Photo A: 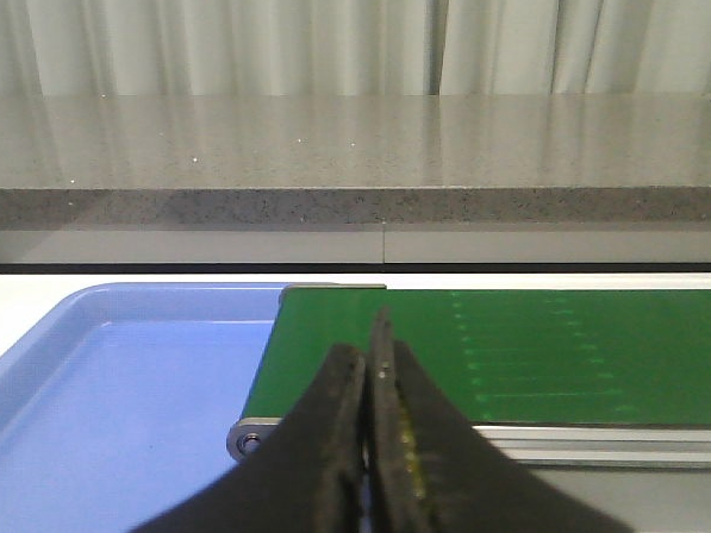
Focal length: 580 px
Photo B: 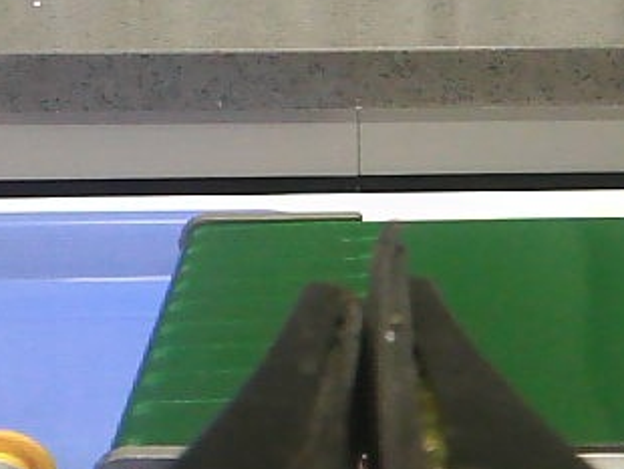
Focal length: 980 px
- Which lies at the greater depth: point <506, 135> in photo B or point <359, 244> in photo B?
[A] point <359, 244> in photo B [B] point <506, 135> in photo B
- [B] point <506, 135> in photo B
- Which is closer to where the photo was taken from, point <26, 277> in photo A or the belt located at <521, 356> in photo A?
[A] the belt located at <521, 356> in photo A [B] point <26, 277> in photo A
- [A] the belt located at <521, 356> in photo A
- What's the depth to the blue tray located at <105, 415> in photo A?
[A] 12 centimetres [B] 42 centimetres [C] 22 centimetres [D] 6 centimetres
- [B] 42 centimetres
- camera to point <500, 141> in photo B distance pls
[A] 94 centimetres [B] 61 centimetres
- [B] 61 centimetres
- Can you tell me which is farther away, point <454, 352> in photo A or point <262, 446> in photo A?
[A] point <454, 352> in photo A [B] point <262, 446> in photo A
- [A] point <454, 352> in photo A
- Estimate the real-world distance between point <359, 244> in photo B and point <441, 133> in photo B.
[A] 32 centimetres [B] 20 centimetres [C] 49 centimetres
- [B] 20 centimetres
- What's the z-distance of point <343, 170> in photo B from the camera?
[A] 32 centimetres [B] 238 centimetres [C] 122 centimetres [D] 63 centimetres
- [D] 63 centimetres
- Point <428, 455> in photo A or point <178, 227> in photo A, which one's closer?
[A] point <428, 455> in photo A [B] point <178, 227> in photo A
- [A] point <428, 455> in photo A
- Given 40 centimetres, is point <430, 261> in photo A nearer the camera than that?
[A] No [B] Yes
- [A] No
